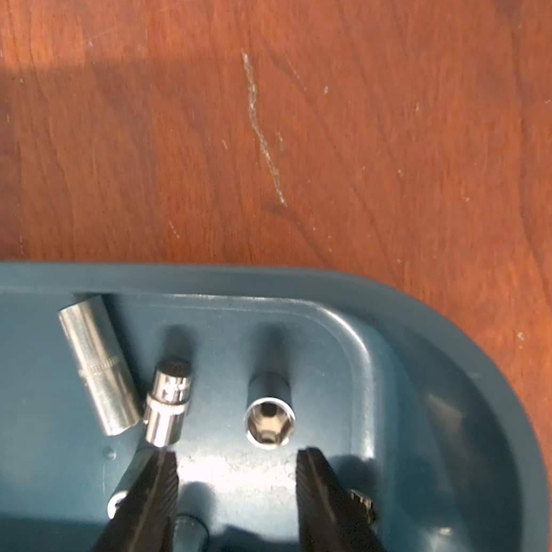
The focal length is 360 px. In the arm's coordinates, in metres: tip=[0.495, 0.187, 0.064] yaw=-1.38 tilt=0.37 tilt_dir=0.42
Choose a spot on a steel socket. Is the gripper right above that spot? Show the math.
Steel socket: pixel (268, 414)
Spot straight below the gripper: (253, 406)
Gap right in the picture ≈ 0.006 m
Gap up in the picture ≈ -0.003 m
Picture right, in the arm's axes = (cos(yaw), sin(yaw)) = (cos(-1.38), sin(-1.38)) = (0.190, -0.982)
Picture up, in the arm's axes = (-sin(yaw), cos(yaw)) = (0.982, 0.190)
Move = gap right × picture right + gap up × picture up = 0.006 × (0.190, -0.982) + (-0.003) × (0.982, 0.190) = (-0.002, -0.006) m
New position = tip + move = (0.495, 0.187) + (-0.002, -0.006) = (0.493, 0.181) m
Length of the move = √((-0.002)² + (-0.006)²) = 0.006 m
Lined up (within 0.02 m)? 0.006 < 0.02, so yes
